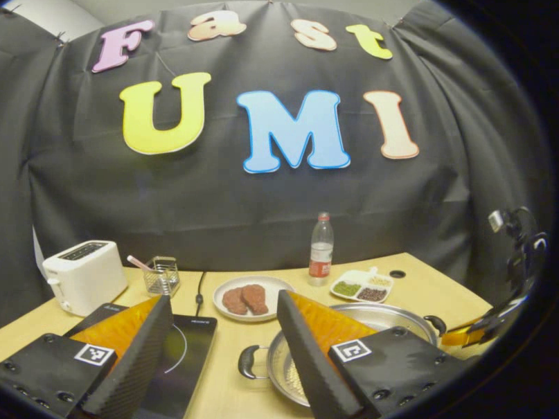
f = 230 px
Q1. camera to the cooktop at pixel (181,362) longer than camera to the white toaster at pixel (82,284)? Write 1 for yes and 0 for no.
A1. 0

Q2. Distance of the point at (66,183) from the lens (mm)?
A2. roughly 558mm

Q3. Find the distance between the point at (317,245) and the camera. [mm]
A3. roughly 622mm

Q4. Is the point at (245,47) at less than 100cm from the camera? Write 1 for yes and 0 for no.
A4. 1

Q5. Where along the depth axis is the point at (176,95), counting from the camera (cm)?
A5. roughly 63.6cm

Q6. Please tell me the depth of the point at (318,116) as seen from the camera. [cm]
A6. roughly 73.6cm

